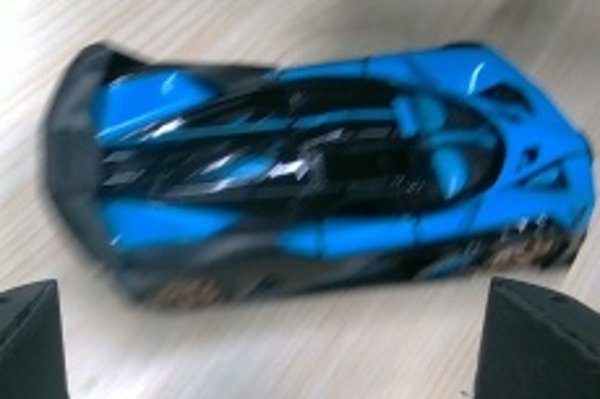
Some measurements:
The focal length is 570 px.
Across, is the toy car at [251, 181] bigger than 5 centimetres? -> Yes
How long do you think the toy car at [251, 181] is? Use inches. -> It's 5.7 inches long.
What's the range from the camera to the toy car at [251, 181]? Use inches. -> It's roughly 5.6 inches from the lens.
